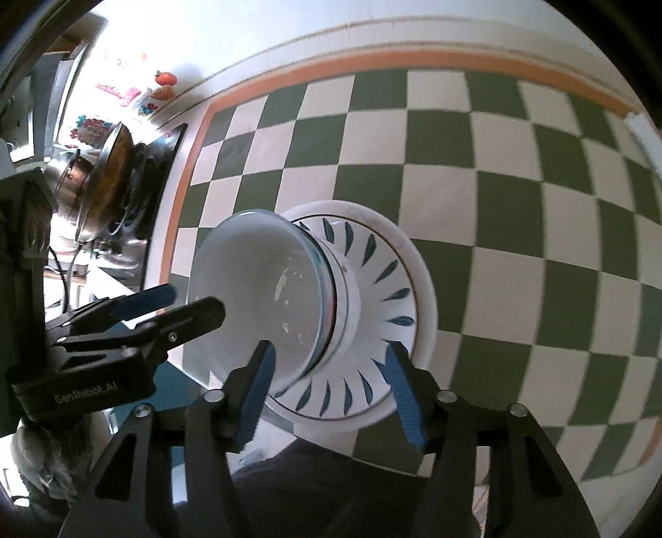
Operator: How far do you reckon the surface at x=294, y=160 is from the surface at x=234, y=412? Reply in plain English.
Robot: ~300 mm
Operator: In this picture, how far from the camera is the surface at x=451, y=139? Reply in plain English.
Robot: Estimated at 219 mm.
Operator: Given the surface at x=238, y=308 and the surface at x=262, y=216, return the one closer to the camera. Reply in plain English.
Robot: The surface at x=262, y=216, I think.
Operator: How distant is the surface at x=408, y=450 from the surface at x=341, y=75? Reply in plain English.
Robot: Around 481 mm.
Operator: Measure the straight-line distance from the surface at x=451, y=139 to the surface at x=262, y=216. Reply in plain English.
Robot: It comes to 215 mm.
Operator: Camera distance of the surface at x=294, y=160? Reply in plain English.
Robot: The camera is 298 mm from the surface at x=294, y=160.
